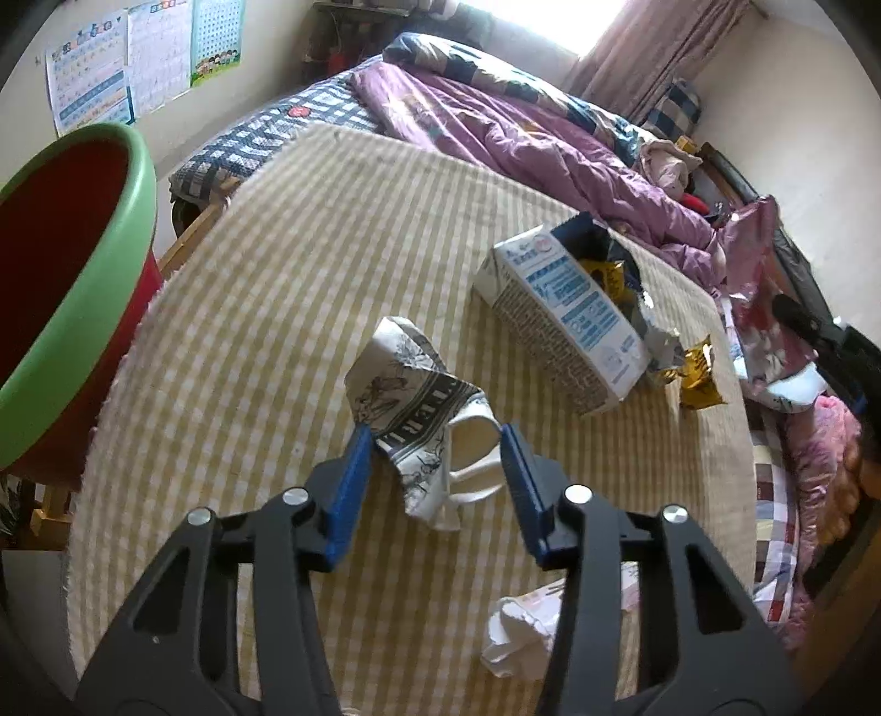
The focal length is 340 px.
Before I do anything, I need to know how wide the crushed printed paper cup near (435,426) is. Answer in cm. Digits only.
4.6
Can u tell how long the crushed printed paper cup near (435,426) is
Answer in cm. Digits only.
7.7
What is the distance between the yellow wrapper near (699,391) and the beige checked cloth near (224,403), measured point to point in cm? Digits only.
31.3
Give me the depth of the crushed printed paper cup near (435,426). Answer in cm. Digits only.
12.9
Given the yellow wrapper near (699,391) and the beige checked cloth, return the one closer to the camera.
beige checked cloth
